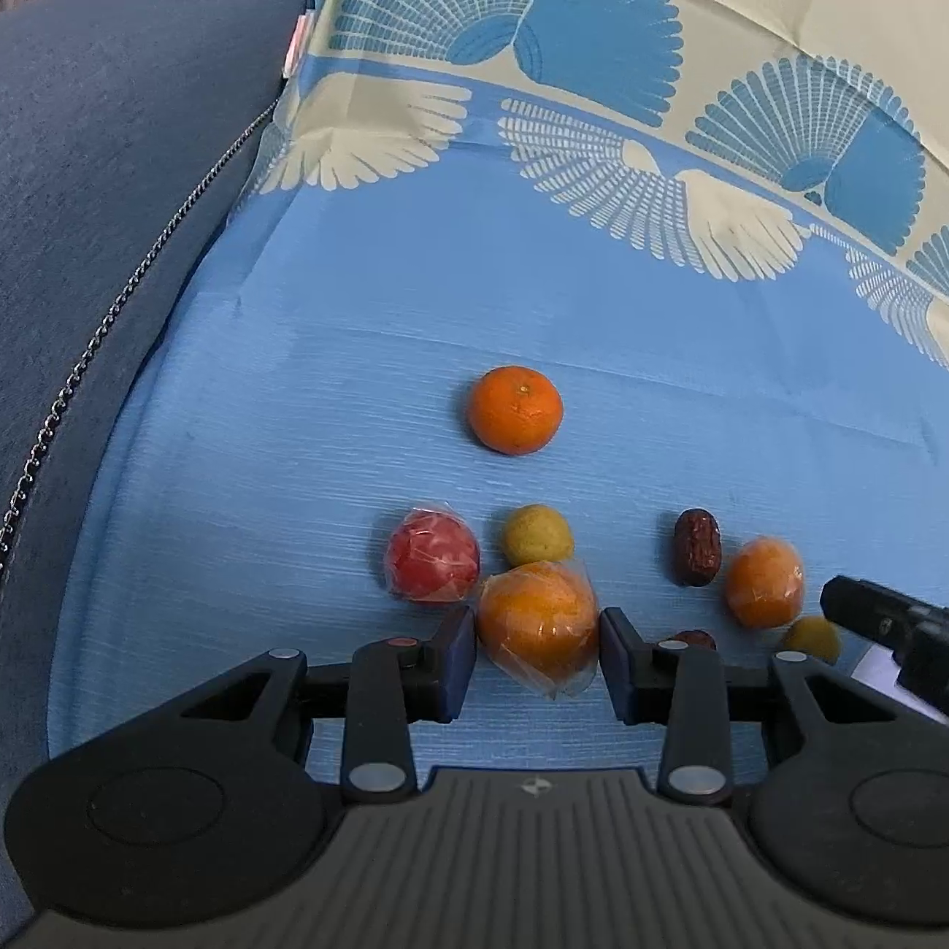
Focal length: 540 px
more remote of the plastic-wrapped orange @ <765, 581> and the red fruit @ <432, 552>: plastic-wrapped orange
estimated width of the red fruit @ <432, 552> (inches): 1.2
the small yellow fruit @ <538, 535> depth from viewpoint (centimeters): 19.1
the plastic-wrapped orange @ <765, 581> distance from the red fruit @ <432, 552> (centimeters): 13.4
